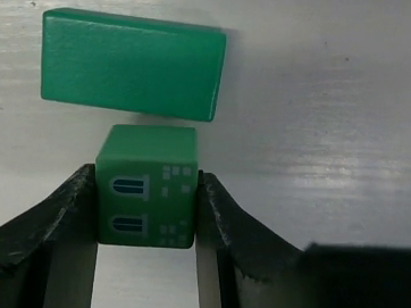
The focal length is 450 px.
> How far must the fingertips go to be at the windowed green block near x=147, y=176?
~0.8 inches.
